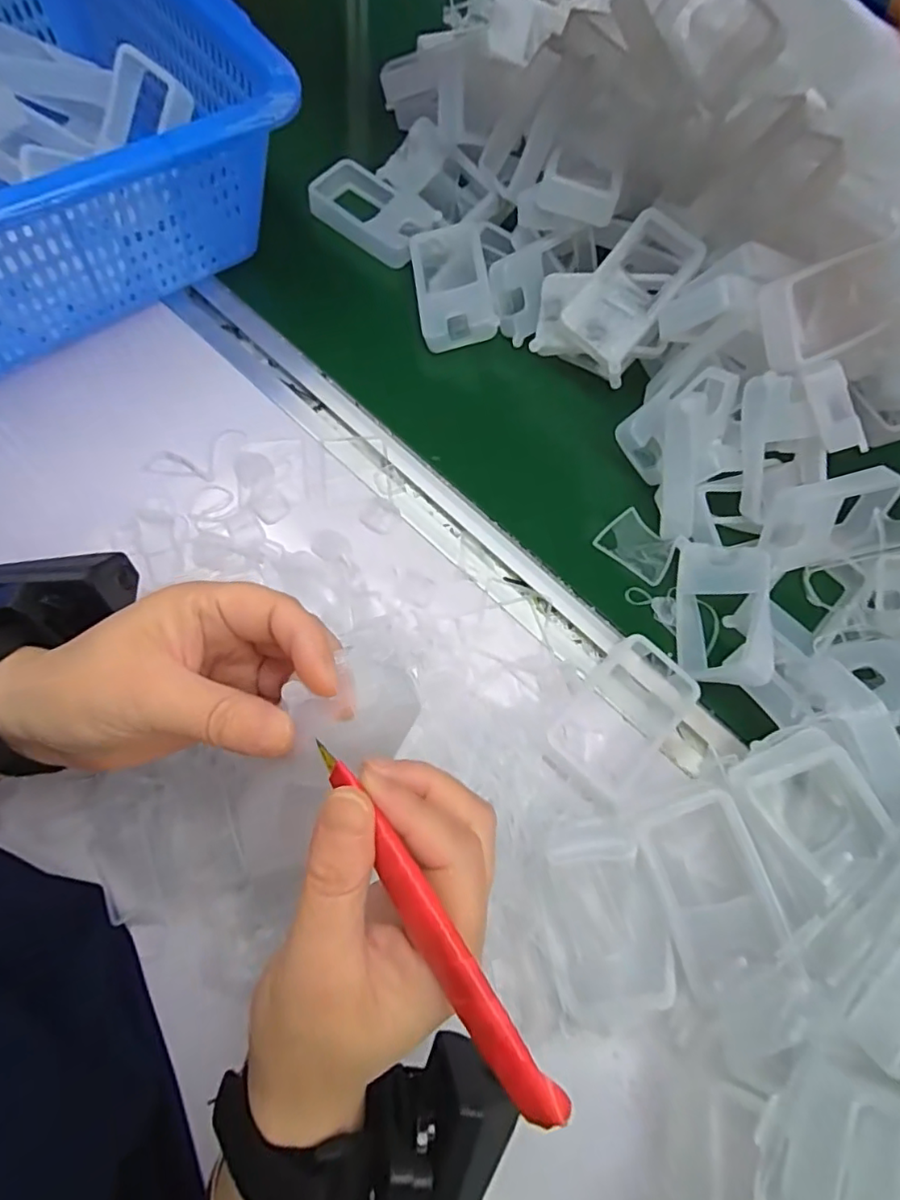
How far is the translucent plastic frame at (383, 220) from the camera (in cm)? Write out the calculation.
Opposite edges: (308, 185), (410, 255)
Physical size across the view ≈ 9.9 cm
Size in pixels = sqrt((410 - 308)^2 + (255 - 185)^2) = 124 px
Focal length ≈ 560 px
Distance from the camera = focal length * physical size / size in pixels = 560 * 9.9 / 124 = 44.7 cm
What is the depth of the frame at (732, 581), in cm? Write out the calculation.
Opposite edges: (725, 547), (725, 684)
Physical size across the view ≈ 8.8 cm
Size in pixels = 684 - 547 = 137 px
Distance from the camera = focal length * physical size / size in pixels = 560 * 8.8 / 137 = 36.0 cm
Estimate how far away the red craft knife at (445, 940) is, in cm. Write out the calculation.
Opposite edges: (316, 745), (562, 1127)
Physical size across the view ≈ 12.9 cm
Size in pixels = sqrt((562 - 316)^2 + (1127 - 745)^2) = 454 px
Distance from the camera = focal length * physical size / size in pixels = 560 * 12.9 / 454 = 15.9 cm
